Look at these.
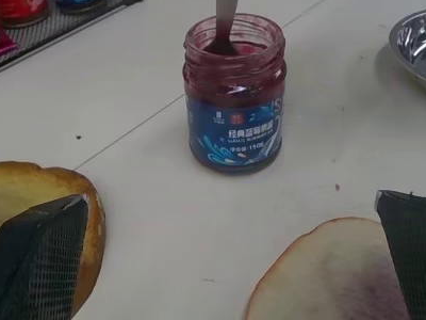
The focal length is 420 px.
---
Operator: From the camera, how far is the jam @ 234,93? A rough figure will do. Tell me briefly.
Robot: It's 9 inches away.
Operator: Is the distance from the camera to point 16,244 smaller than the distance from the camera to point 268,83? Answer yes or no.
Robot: yes
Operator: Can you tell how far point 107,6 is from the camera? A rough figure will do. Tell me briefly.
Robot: It's roughly 18 inches from the lens.
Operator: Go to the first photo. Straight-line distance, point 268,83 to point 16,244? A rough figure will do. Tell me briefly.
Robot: Roughly 7 inches in a straight line.
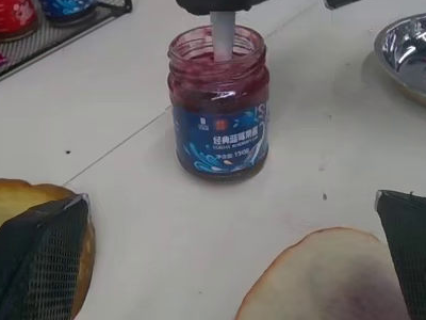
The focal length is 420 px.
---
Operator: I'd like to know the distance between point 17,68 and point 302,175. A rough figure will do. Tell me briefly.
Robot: I get 11 inches.
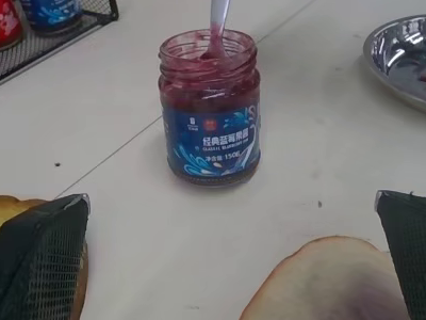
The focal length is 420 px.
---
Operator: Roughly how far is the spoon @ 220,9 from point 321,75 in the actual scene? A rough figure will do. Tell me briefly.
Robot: Straight line: 5 inches.
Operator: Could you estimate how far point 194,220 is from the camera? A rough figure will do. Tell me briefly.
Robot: Point 194,220 sits about 10 inches away.
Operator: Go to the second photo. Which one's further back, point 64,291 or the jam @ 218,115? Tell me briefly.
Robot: The jam @ 218,115 is further away.
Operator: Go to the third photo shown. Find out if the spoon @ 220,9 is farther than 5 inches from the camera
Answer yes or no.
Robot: yes
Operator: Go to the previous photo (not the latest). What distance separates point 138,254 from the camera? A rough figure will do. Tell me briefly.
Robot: I'd say 9 inches.
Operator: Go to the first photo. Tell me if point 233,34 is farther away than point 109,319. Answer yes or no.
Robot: yes
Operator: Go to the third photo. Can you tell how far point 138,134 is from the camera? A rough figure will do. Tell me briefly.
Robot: I'd estimate 12 inches.
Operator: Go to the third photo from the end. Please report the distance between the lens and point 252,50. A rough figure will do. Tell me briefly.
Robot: Looks like 9 inches.
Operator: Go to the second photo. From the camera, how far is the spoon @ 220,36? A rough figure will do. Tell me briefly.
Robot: Roughly 9 inches from the viewpoint.
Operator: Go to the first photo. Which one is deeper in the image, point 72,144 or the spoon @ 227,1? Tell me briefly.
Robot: The more distant is point 72,144.
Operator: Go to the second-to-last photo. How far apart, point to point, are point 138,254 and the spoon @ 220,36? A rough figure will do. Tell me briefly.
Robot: Straight line: 5 inches.
